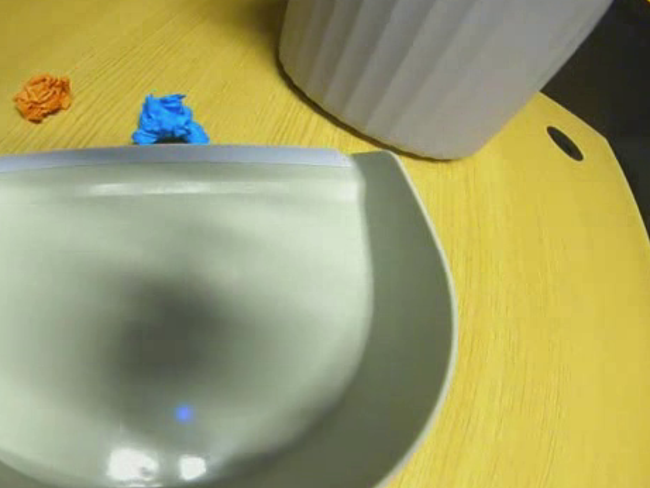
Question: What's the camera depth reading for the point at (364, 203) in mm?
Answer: 194 millimetres

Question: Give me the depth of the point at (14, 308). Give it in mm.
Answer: 130 millimetres

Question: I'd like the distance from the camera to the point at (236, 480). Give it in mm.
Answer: 126 millimetres

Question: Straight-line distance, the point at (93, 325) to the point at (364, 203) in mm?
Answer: 123 millimetres

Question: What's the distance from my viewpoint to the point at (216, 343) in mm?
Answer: 152 millimetres

